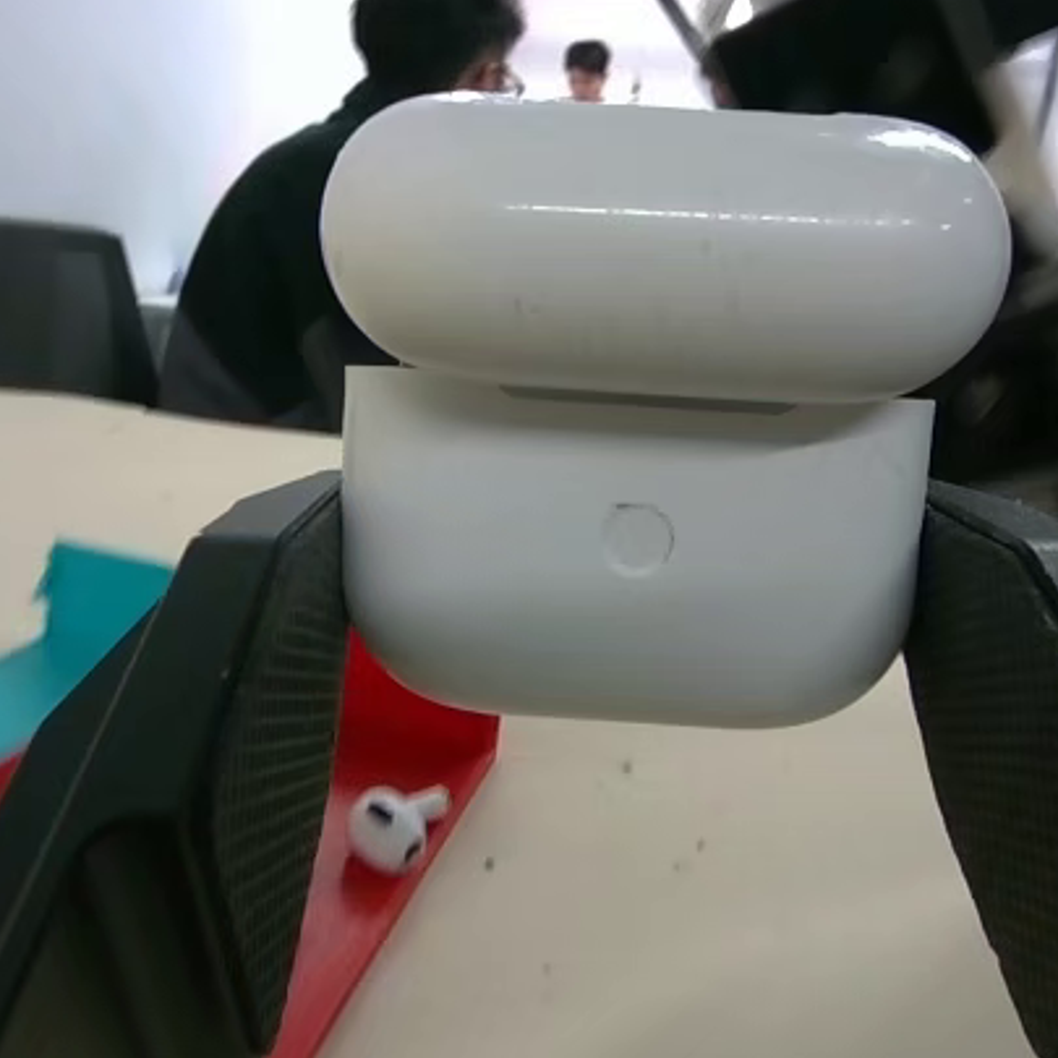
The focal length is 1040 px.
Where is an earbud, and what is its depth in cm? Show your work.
Position in the image: (387, 818)
Endpoints: (398, 792), (398, 873)
Apparent span = 873 − 792 = 81 px
True span ≈ 2.3 cm
Depth = focal length × true span / apparent span = 1040 × 2.3 / 81 = 29.5 cm
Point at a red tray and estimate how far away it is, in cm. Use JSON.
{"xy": [359, 910], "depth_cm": 29.0}
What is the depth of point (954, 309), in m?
0.078
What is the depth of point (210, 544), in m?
0.080
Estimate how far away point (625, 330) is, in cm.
7.8
